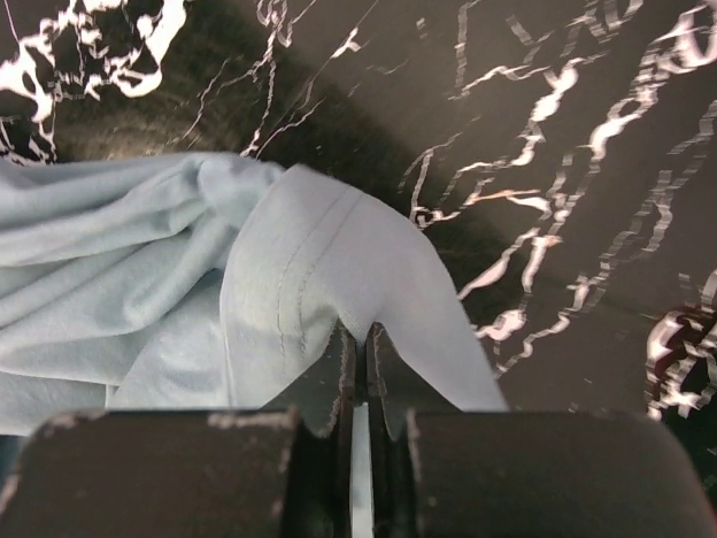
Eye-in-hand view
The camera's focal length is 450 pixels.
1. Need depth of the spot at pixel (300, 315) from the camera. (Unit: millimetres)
It's about 137 millimeters away.
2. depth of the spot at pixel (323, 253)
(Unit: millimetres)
It's roughly 147 millimeters from the lens.
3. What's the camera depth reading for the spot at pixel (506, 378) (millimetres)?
241 millimeters, roughly.
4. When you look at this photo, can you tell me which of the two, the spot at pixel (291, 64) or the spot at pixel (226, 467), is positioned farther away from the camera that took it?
The spot at pixel (291, 64), it's more distant.
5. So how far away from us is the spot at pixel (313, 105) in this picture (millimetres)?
215 millimeters from the camera.
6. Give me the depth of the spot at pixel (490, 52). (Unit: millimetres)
I'd say 215 millimeters.
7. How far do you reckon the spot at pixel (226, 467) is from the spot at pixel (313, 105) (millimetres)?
Close to 206 millimeters.
